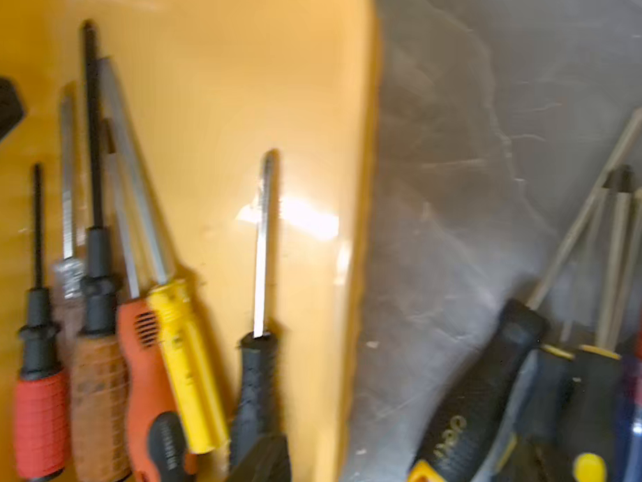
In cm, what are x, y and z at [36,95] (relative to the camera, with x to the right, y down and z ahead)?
(-11.9, -5.9, 21.4)

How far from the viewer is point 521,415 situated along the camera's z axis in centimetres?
18.8

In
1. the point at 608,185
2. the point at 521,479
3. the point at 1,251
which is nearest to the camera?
the point at 521,479

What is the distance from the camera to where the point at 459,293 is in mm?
211

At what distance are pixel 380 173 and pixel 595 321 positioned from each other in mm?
114

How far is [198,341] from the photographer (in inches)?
8.54

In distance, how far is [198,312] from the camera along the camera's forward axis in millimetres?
225

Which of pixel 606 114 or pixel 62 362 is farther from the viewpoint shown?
pixel 62 362

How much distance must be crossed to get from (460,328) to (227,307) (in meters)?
0.105

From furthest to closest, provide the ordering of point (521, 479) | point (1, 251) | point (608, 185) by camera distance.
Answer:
point (1, 251) > point (608, 185) > point (521, 479)

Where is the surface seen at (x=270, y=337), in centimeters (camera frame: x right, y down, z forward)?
(-1.9, 3.8, 21.1)

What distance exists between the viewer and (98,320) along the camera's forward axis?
0.222 metres

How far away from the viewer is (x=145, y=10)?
0.207 meters

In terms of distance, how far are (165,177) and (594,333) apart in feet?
0.658

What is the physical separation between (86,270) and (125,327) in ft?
0.099

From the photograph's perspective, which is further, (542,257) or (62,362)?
(62,362)

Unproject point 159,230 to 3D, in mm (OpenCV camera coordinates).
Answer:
(-71, -6, 226)

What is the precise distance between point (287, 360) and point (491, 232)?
0.345 feet

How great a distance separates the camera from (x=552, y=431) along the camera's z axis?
17.7cm

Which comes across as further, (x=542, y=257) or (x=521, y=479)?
(x=542, y=257)

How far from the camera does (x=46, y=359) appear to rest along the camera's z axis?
8.71 inches

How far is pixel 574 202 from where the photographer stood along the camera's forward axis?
0.646ft
